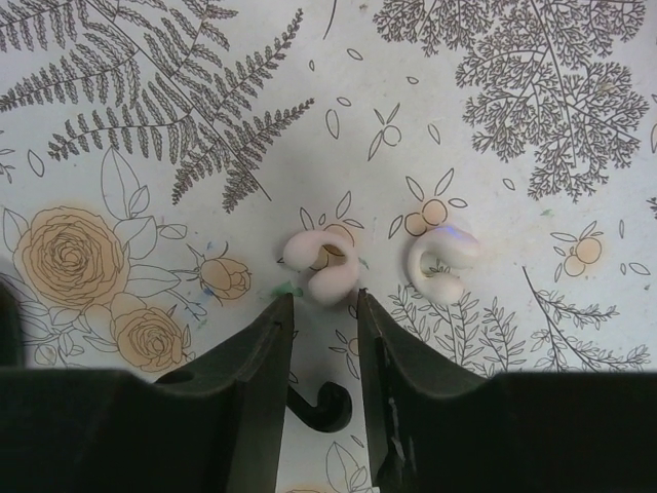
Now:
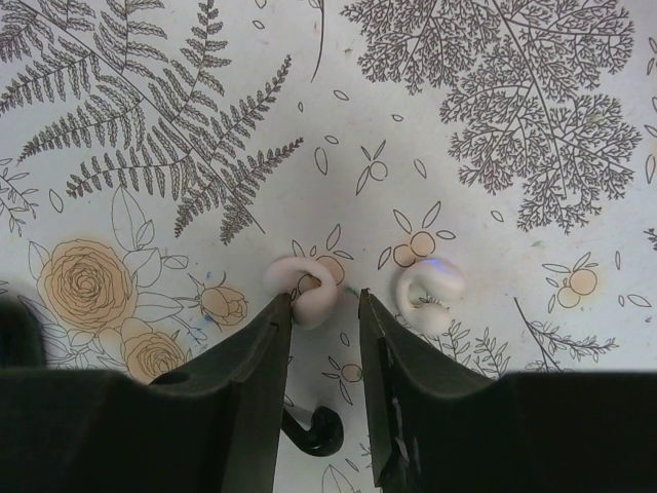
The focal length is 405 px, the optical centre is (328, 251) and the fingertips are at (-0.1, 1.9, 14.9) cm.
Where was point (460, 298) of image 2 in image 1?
[470, 267]
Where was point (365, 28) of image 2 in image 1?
out of view
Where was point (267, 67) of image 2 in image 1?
[277, 21]
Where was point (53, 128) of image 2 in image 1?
[33, 81]
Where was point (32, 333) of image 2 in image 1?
[8, 311]
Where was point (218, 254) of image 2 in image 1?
[219, 222]
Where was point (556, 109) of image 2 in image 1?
[570, 76]
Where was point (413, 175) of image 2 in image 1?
[426, 140]
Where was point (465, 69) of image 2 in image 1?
[482, 31]
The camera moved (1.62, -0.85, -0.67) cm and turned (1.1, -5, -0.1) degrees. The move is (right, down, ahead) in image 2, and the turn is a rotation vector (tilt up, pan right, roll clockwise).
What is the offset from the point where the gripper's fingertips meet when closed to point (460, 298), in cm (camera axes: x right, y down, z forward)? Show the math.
Match in image 1: (470, 267)
Lens distortion: small
Without the rotation = (470, 267) rotated by (-1.1, 5, 0.1) degrees = (511, 276)
Parallax in x = 511 - 460 = 51 px
Pixels from centre = 511 - 328 = 183 px
Depth = (focal length * move right - pixels from centre * move ahead) / parallax = (405 * 1.62 - 183 * (-0.67)) / 51 = (656.1 - (-122.61)) / 51 = 778.71 / 51 = 15.3 cm
Right of the camera = (x - centre x) * depth / focal length = (460 - 328) * 15.3 / 405 = 5.0 cm
Down from the camera = (y - centre y) * depth / focal length = (298 - 251) * 15.3 / 405 = 1.8 cm
Offset = (right, down, depth) - fingertips = (5.0, 1.8, 15.3) - (-0.1, 1.9, 14.9) = (5.1, -0.1, 0.4) cm
Would closing now pinch that exact spot? no
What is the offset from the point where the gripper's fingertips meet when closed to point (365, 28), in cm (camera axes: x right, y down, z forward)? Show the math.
Match in image 1: out of view, so can't triangulate
Depth ≈ 13.7 cm
Right of the camera = (x - centre x) * depth / focal length = (365 - 328) * 13.7 / 405 = 1.3 cm
Down from the camera = (y - centre y) * depth / focal length = (28 - 251) * 13.7 / 405 = -7.5 cm
Offset = (right, down, depth) - fingertips = (1.3, -7.5, 13.7) - (-0.1, 1.9, 14.9) = (1.4, -9.4, -1.2) cm
Would closing now pinch that exact spot? no
